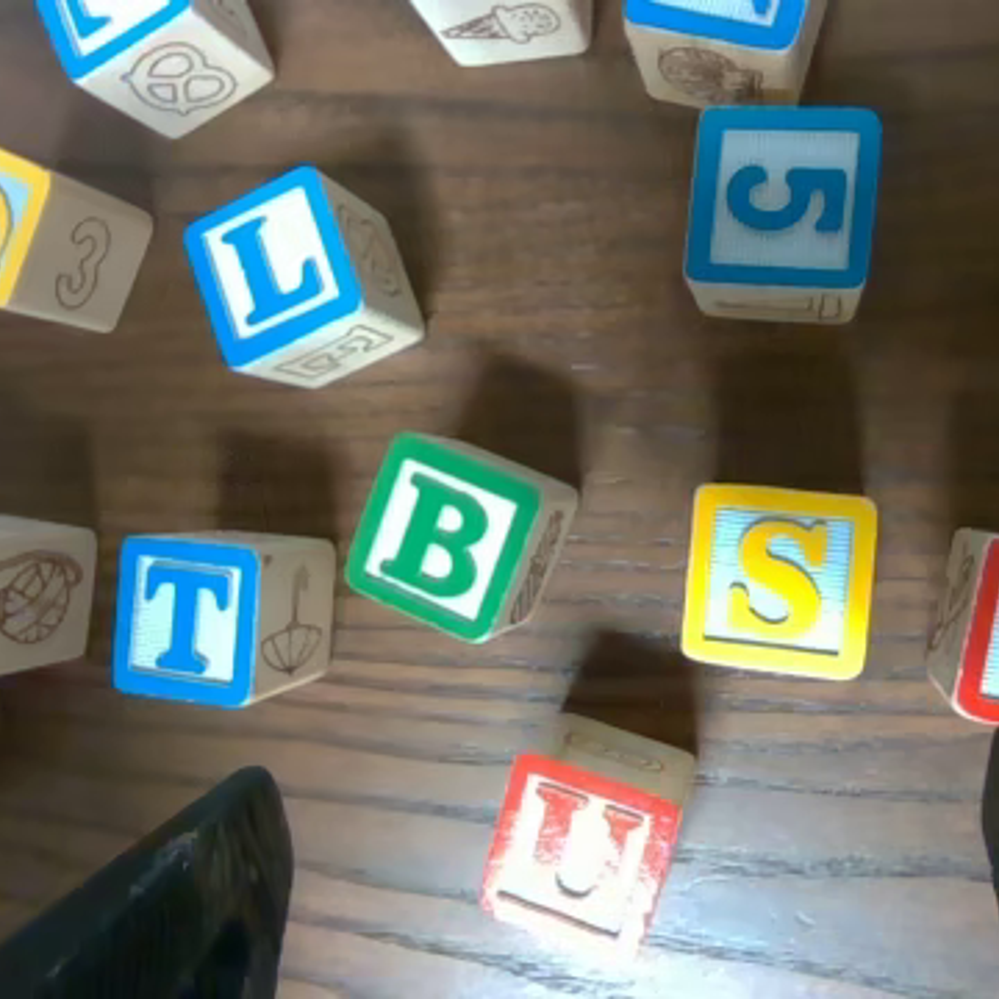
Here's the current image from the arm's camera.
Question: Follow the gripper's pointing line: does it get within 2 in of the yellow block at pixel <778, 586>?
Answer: Yes.

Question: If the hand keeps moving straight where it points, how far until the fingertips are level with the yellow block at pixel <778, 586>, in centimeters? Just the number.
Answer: 5.8

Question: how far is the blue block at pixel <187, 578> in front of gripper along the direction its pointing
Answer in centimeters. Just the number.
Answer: 7.6

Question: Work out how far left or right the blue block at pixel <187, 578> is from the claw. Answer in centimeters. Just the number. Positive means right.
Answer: -8.0

